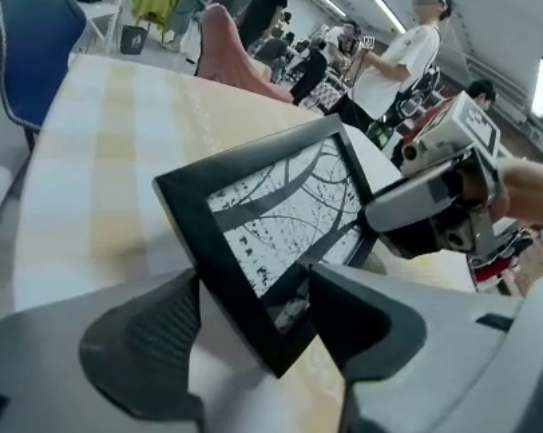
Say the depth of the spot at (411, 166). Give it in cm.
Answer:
It's about 20.8 cm away.
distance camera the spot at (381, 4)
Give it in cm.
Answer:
Around 227.0 cm.
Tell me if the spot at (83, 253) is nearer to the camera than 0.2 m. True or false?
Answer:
True.
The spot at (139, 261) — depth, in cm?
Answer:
Around 10.3 cm.
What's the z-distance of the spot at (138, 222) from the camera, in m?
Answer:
Roughly 0.111 m.
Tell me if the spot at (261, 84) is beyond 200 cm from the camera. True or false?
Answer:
False.
